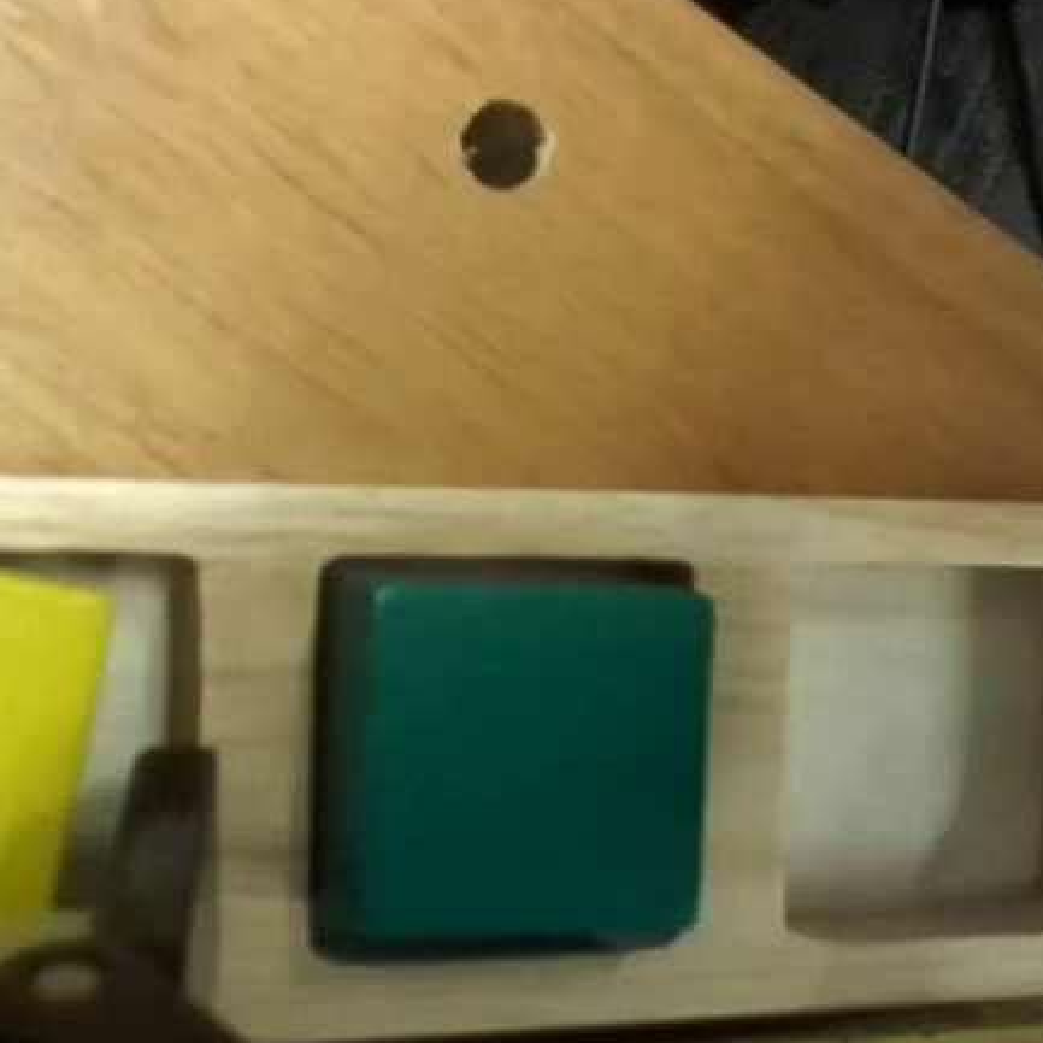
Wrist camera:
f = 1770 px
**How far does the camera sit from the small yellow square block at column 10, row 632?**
approx. 14.9cm

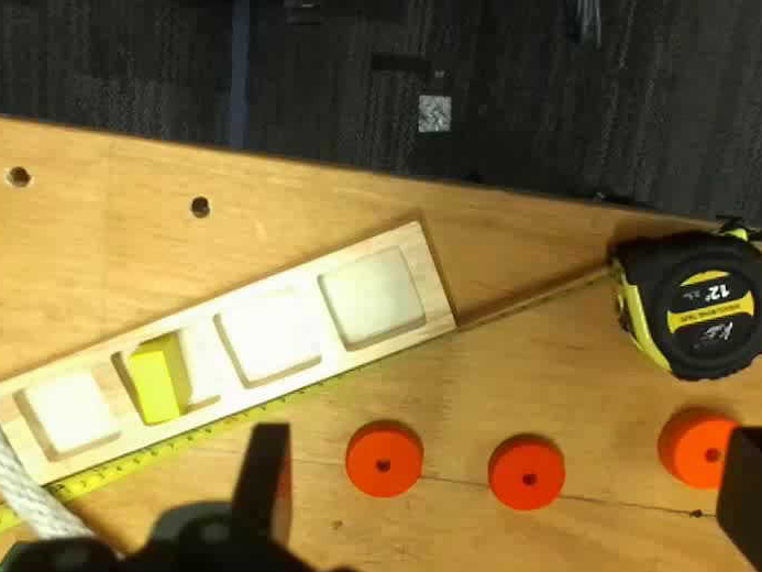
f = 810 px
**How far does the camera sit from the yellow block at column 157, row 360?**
approx. 34.7cm

